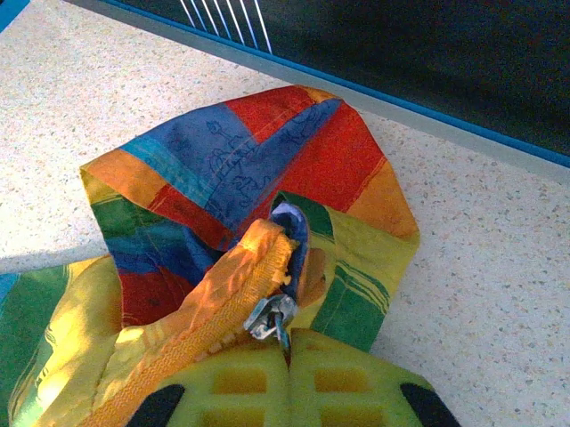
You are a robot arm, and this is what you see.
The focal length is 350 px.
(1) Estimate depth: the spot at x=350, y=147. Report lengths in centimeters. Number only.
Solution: 26.1
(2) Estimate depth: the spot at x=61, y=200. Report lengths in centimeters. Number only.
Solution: 33.8
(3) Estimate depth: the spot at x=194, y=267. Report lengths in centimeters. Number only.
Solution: 23.5
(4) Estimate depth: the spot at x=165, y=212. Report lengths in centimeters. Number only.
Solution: 23.1
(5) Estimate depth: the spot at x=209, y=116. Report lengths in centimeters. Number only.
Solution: 24.4
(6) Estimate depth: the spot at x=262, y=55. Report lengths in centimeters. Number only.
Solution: 35.4
